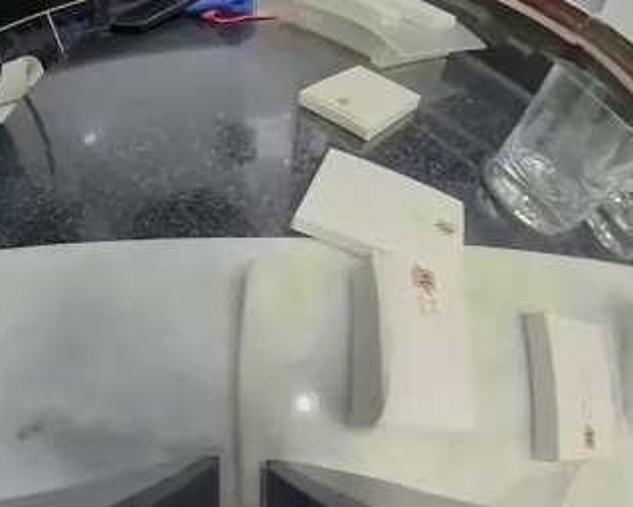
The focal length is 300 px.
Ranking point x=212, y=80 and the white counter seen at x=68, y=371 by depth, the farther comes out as point x=212, y=80.
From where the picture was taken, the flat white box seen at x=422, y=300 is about 111 mm away.
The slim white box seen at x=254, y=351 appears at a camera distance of 118 mm.
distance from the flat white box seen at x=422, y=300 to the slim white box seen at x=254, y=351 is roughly 70 mm
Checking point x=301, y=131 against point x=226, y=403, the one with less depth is point x=226, y=403.
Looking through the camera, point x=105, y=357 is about 102 mm away.
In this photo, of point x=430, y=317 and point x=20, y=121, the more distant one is point x=20, y=121.
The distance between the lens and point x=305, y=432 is 104 mm.
